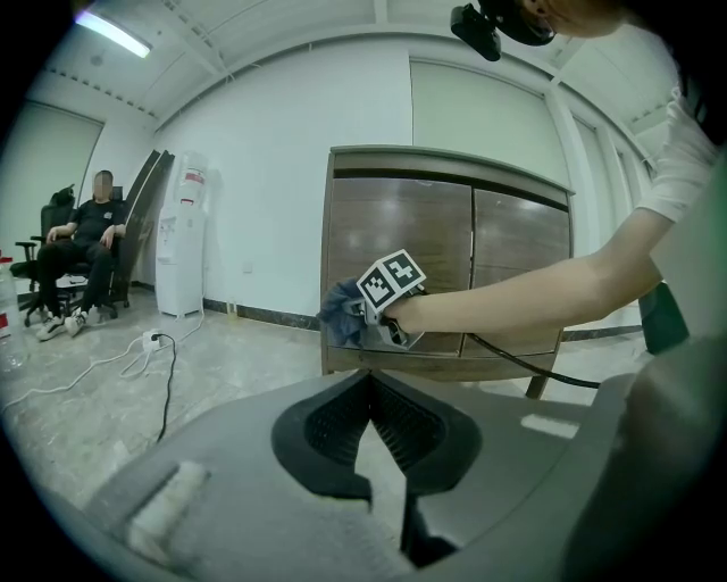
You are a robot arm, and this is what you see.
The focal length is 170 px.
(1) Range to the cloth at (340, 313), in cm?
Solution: 39.2 cm
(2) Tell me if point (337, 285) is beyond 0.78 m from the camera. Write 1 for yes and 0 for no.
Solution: 0
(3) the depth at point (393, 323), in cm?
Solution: 30.9 cm
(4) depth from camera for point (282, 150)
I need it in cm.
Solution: 91.0 cm
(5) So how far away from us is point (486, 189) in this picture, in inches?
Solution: 14.0 in
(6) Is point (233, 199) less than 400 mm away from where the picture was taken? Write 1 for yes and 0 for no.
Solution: 0
